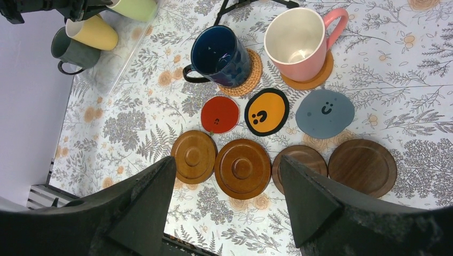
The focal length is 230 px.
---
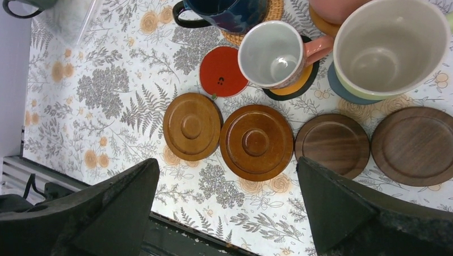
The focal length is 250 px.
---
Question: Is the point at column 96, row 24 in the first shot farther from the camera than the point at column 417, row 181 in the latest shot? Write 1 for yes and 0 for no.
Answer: 1

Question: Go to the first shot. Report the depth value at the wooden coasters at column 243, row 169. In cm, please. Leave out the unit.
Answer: 42.1

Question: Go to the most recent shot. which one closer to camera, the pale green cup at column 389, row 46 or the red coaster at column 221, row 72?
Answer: pale green cup

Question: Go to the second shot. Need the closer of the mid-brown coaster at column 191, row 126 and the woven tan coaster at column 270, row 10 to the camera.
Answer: woven tan coaster

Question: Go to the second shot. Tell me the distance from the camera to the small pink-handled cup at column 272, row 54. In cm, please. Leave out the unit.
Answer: 32.0

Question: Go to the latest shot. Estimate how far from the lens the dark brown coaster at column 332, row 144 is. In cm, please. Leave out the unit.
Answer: 30.9

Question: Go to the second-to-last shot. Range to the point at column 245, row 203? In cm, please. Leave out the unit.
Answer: 41.6

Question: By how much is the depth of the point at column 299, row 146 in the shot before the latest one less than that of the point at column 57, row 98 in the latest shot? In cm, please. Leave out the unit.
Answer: 17.6

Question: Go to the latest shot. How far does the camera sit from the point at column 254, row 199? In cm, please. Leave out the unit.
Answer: 36.2

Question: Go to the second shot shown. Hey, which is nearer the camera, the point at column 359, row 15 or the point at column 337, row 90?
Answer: point at column 359, row 15

